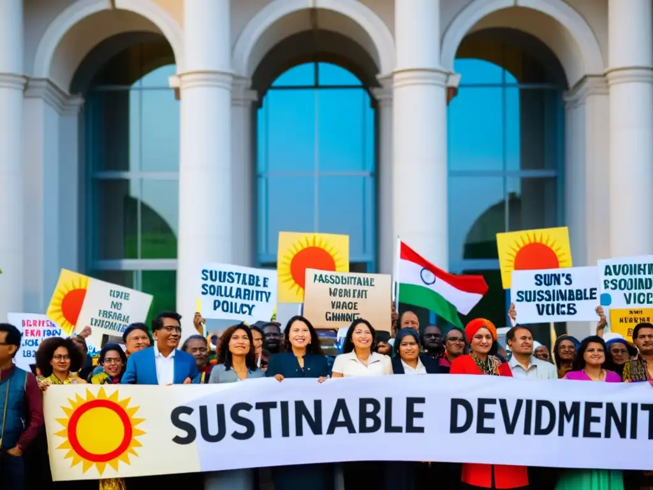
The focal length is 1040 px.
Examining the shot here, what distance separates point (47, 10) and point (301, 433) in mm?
14128

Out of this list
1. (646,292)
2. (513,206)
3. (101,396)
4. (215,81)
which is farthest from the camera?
(513,206)

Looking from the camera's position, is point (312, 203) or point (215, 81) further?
point (312, 203)

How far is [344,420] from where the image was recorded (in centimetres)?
874

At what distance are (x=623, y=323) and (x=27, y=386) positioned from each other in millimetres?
7895

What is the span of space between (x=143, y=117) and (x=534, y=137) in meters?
8.85

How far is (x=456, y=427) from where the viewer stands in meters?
8.73

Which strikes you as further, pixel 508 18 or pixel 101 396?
pixel 508 18

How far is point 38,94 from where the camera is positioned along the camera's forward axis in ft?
66.1

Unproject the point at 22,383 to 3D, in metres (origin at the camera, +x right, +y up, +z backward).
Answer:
(-2.39, -1.08, -8.12)

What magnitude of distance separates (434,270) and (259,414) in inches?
194

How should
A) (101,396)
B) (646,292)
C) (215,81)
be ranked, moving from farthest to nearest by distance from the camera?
(215,81) → (646,292) → (101,396)

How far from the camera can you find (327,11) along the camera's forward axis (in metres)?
20.0

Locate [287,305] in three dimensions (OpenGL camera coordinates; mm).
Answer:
(-810, -1278, -21750)

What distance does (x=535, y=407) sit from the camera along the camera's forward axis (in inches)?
344

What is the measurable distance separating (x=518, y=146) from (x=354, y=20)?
545 cm

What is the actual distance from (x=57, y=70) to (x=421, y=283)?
35.9 feet

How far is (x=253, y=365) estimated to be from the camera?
357 inches

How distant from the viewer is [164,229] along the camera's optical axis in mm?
23453

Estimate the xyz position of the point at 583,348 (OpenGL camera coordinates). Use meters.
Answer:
(2.25, -0.91, -9.09)

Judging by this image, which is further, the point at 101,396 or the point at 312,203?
the point at 312,203

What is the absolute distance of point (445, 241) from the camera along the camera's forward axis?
1814 centimetres

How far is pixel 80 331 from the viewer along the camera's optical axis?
13.2m
